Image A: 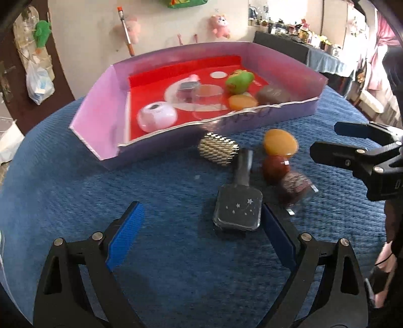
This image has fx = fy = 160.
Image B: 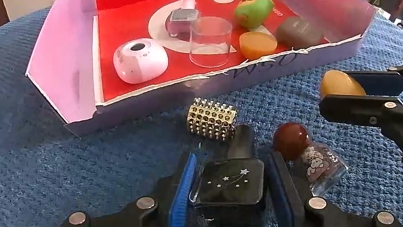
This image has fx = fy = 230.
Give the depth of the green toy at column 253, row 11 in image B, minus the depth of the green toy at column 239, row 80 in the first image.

1.5 inches

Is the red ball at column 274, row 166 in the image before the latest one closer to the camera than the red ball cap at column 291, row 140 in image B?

yep

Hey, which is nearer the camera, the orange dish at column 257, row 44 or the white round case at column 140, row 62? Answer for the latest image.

the white round case

